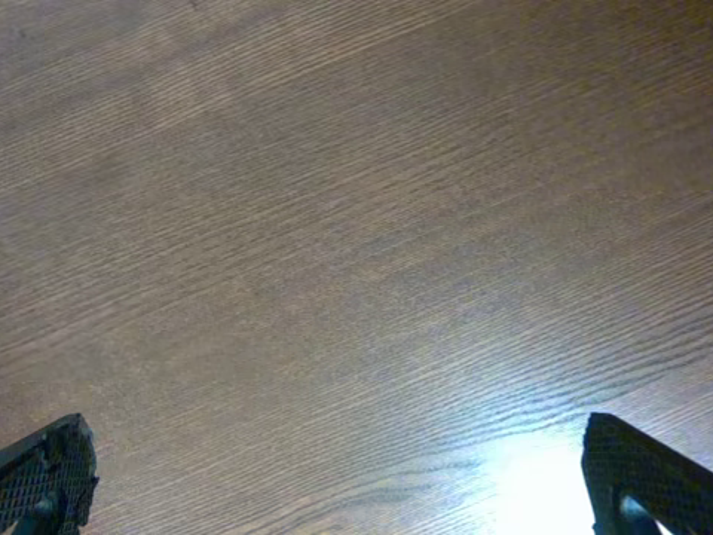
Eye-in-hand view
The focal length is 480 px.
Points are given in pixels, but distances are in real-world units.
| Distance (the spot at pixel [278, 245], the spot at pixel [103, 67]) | 161 millimetres |
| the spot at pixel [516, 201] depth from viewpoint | 323 millimetres |
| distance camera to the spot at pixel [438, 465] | 307 millimetres |
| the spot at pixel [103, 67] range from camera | 297 millimetres |
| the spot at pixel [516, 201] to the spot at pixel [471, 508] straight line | 199 millimetres |
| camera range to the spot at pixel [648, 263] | 330 millimetres |
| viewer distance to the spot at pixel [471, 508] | 308 millimetres |
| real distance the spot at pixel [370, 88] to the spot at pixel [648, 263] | 217 millimetres |
